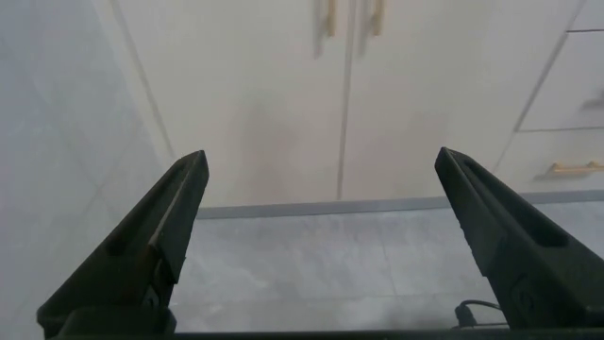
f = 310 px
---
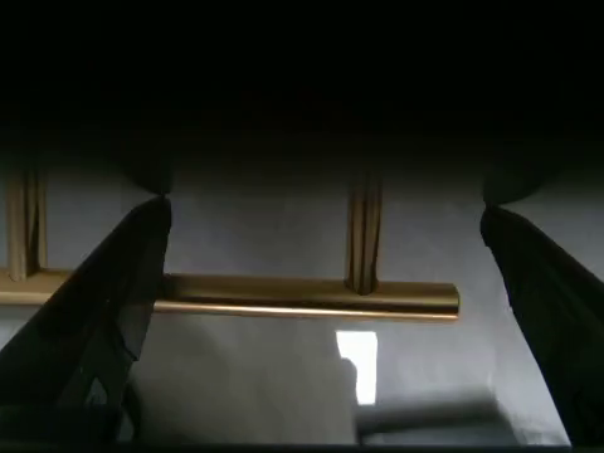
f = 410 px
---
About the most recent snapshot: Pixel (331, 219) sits 21.1 inches from the camera.
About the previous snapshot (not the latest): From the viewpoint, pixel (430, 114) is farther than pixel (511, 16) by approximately 4.9 inches.
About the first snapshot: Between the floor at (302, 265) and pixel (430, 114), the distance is 18.9 inches.
